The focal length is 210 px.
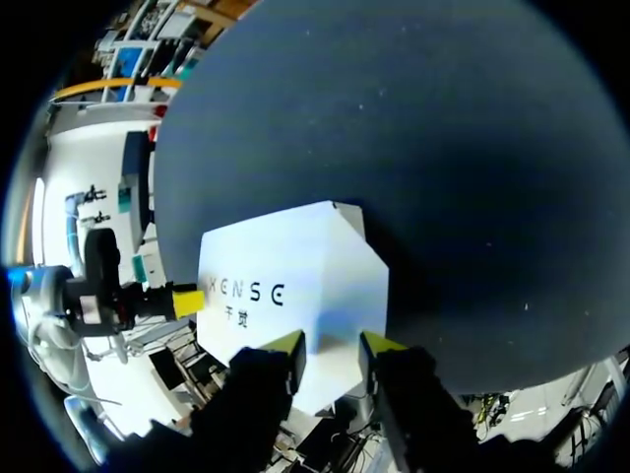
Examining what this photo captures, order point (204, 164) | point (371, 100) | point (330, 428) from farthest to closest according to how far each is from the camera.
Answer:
point (330, 428)
point (204, 164)
point (371, 100)

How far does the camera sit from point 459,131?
4.22 inches

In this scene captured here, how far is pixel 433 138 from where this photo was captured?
11.9 centimetres

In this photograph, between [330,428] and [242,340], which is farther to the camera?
[330,428]

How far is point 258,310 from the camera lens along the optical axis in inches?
5.95

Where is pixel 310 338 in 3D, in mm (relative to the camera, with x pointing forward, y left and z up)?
(123, 12, -55)

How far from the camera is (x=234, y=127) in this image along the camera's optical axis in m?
0.22

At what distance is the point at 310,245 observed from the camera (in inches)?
5.21

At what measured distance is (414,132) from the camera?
4.91 inches

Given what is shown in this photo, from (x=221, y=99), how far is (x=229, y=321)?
1.087 ft

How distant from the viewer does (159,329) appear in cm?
120.8

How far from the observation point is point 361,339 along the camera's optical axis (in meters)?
0.11

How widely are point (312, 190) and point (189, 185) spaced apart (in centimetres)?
30.2

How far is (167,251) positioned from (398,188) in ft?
2.07

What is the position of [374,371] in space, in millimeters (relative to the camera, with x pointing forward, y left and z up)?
(84, -21, -56)

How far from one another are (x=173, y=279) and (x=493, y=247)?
0.70 m

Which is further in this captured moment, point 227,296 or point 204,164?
point 204,164

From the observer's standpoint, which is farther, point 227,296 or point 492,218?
point 227,296

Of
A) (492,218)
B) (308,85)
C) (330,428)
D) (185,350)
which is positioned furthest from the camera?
(185,350)

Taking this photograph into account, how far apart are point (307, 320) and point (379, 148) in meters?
0.14

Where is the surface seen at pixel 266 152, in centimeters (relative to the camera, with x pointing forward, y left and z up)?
(20.1, 6.9, 11.0)

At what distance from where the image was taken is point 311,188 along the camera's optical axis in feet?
0.59

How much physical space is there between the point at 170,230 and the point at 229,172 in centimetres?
34.3
